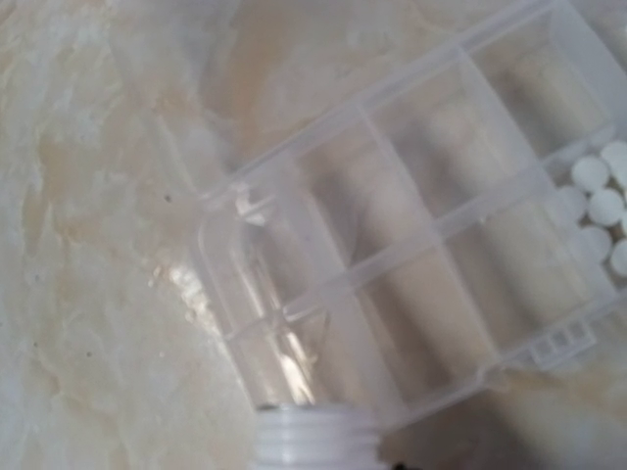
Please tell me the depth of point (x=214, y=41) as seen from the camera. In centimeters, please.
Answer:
roughly 15.9 centimeters
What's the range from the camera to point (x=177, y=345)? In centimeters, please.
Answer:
roughly 13.9 centimeters
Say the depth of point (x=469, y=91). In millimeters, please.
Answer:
roughly 122 millimeters
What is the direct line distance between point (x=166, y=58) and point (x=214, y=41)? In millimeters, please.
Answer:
roughly 20 millimeters
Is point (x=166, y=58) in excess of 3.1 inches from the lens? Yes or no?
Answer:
yes
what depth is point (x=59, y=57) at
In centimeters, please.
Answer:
roughly 19.5 centimeters
